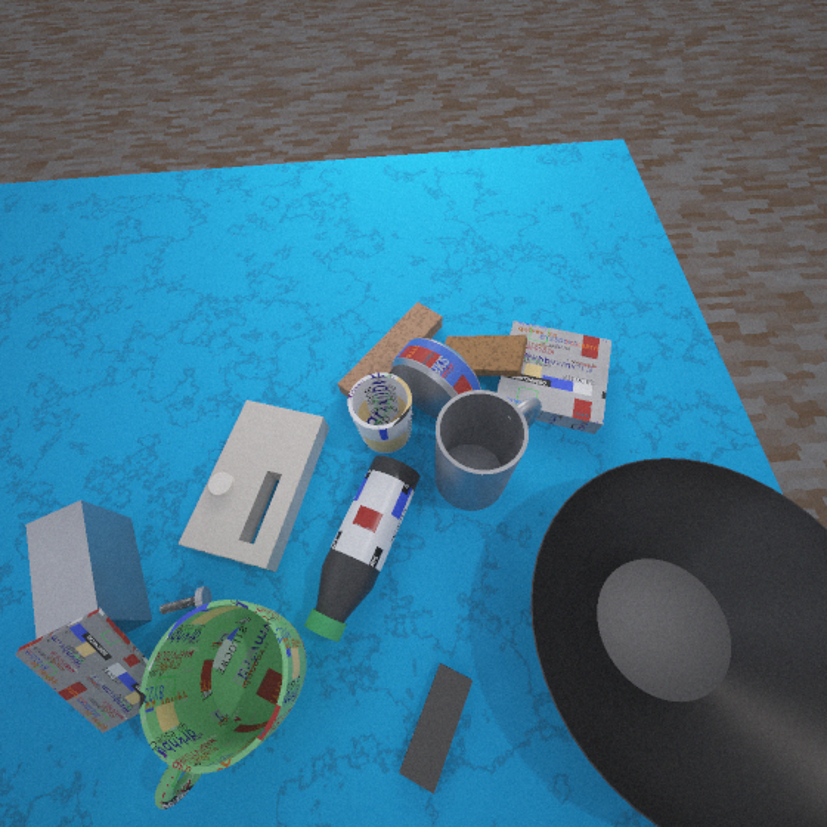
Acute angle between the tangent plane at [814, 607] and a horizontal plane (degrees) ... 45 degrees
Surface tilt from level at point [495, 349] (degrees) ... 20 degrees
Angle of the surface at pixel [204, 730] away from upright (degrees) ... 7 degrees
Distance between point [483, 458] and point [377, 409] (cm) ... 11.7 centimeters
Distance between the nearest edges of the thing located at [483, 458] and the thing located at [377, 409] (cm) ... 3.3 centimeters
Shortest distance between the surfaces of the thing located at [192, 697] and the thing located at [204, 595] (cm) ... 2.1 centimeters
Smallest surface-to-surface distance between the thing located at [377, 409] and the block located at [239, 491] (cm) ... 3.1 centimeters
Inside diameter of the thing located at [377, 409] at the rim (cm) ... 4.9 centimeters
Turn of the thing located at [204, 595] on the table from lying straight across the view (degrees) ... 14 degrees
